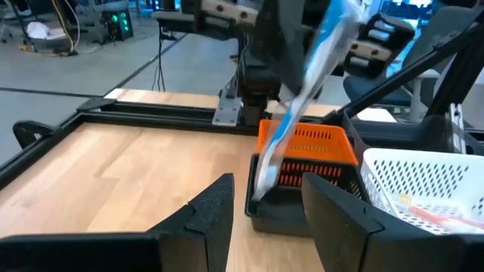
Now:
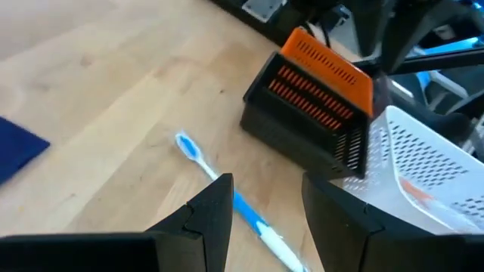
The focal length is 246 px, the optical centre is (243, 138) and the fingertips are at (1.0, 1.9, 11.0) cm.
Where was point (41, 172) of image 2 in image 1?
out of view
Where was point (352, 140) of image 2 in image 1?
[353, 192]
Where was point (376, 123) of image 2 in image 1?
[363, 170]
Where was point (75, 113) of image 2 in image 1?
out of view
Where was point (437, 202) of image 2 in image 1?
[454, 221]
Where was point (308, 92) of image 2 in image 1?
[296, 170]
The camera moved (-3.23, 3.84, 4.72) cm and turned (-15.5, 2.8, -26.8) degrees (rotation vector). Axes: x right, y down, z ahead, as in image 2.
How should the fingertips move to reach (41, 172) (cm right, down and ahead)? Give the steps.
Same point in image 1: out of view, so can't triangulate
Depth by eye: about 18.3 cm
Right of the camera: about -15.3 cm
Down from the camera: about 2.6 cm
From the fingertips = (right, down, depth) - fingertips = (-15.3, 2.6, 18.3) - (1.0, 1.9, 11.0) = (-16.3, 0.7, 7.3) cm
Between the fingers? no
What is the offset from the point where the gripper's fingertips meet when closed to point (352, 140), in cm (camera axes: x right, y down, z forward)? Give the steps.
Same point in image 1: (353, 192)
Lens distortion: small
With the camera's turn undone = (353, 192) rotated by (15.5, -2.8, 26.8) degrees = (316, 165)
Disparity in x = 316 - 352 = -36 px
Pixels from centre = 316 - 243 = 73 px
Depth = (focal length * move right - pixels from centre * move ahead) / disparity = (246 * (-3.23) - 73 * 4.72) / (-36) = (-794.58 - 344.56) / (-36) = -1139.14 / (-36) = 31.6 cm
Right of the camera = (x - centre x) * depth / focal length = (352 - 243) * 31.6 / 246 = 14.0 cm
Down from the camera = (y - centre y) * depth / focal length = (140 - 138) * 31.6 / 246 = 0.3 cm
From the fingertips = (right, down, depth) - fingertips = (14.0, 0.3, 31.6) - (1.0, 1.9, 11.0) = (13.0, -1.6, 20.6) cm
Between the fingers? no
